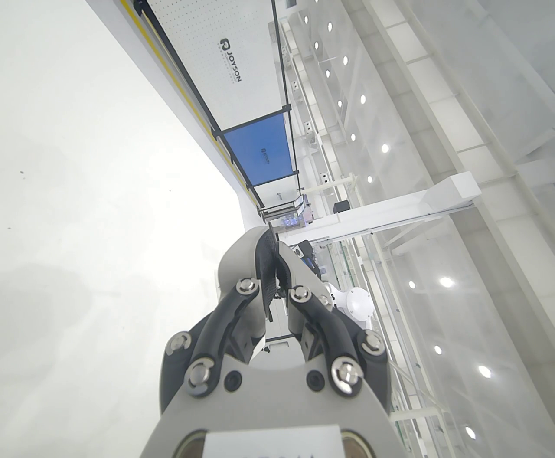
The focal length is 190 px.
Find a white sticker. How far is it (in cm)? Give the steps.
Position in the image: (307, 441)
Edges: (205, 441), (341, 441)
Span in pixels = 341 - 205 = 136 px
Actual span ≈ 3.4 cm
Distance from the camera = focal length * actual span / span in pixels = 190 * 3.4 / 136 = 4.8 cm
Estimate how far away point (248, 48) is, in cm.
177.2
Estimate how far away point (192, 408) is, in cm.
5.6
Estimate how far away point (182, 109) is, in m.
1.850
